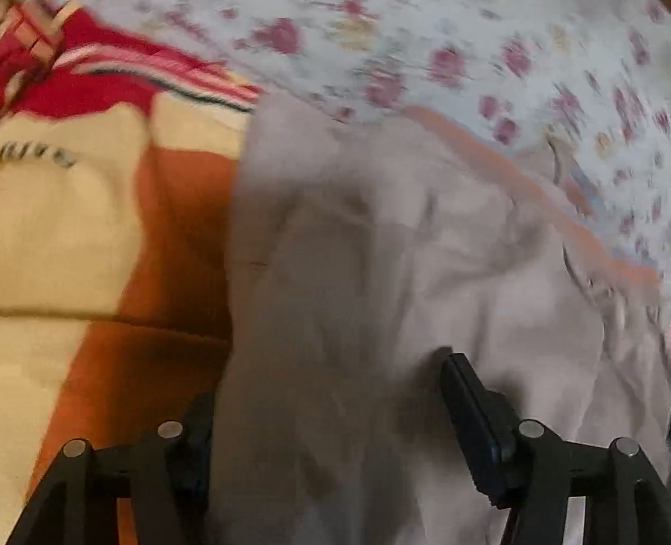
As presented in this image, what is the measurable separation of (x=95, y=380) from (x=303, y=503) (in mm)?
71

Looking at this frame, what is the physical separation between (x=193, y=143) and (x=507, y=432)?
17.7cm

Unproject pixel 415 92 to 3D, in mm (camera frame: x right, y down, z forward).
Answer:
(52, -121, 210)

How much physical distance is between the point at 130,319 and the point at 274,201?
7.3 centimetres

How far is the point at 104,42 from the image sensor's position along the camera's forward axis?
161mm

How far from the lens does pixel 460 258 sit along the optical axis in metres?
0.14

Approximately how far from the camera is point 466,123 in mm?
222

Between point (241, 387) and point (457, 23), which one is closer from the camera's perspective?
point (241, 387)

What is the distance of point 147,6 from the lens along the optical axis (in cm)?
16.3

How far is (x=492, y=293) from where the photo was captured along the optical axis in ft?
0.43

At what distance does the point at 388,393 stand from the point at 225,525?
2.34 inches

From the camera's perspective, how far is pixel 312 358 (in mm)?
99

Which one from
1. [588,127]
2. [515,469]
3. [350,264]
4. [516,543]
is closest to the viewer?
[516,543]

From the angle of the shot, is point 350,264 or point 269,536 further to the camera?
point 350,264

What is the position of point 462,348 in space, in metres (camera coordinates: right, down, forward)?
(0.044, 0.027, 0.115)

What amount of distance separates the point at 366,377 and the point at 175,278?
0.07 meters

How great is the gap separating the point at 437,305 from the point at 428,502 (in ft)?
0.22

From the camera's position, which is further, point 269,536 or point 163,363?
point 163,363

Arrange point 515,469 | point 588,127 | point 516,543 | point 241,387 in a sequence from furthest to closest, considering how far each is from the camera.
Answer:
1. point 588,127
2. point 241,387
3. point 515,469
4. point 516,543

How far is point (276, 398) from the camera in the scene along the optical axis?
0.09m

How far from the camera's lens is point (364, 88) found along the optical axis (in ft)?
0.69

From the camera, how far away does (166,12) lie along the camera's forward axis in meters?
0.17

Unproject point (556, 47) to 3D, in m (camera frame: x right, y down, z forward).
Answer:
(0.169, -0.175, 0.191)
